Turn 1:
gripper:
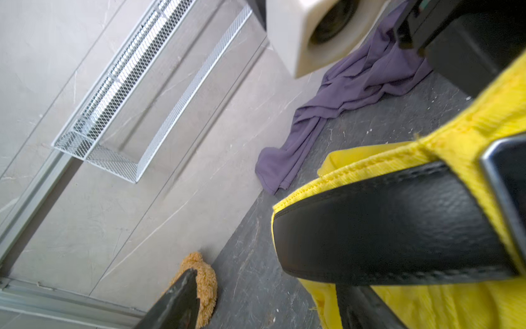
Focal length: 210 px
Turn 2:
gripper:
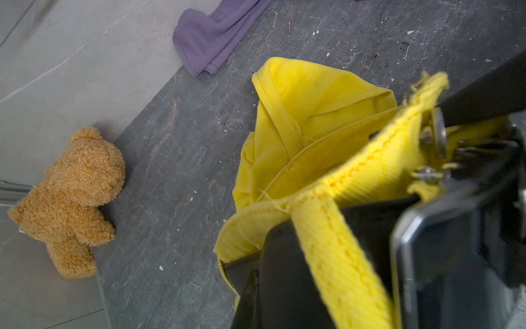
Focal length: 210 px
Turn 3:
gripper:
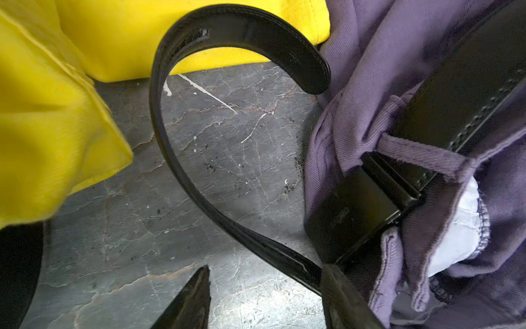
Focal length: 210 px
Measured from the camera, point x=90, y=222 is 0.15 m away.
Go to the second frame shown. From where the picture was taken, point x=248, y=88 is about 0.41 m away.
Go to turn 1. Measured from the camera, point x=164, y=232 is 0.56 m away.
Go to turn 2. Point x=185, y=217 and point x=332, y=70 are 0.35 m apart.
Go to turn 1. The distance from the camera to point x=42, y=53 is 0.38 m.
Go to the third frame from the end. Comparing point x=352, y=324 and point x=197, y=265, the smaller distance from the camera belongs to point x=352, y=324.
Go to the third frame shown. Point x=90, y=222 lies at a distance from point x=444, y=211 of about 0.22 m.
